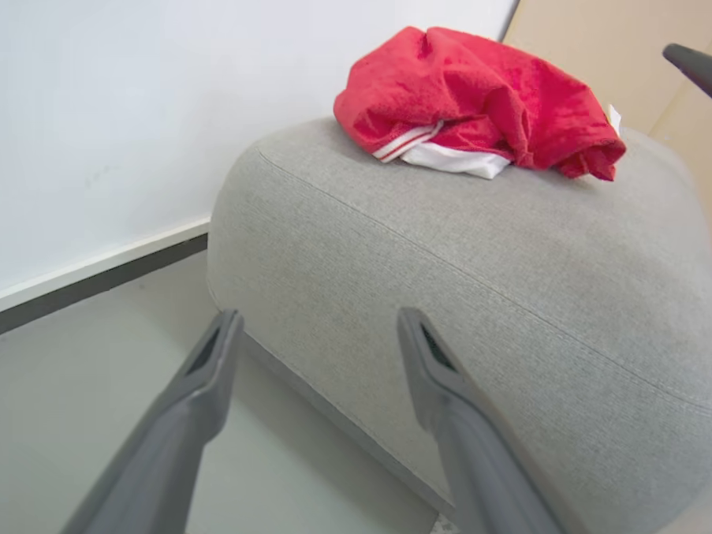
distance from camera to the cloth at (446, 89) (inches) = 14.2
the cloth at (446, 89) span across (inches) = 5.4
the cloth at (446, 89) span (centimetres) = 26.2
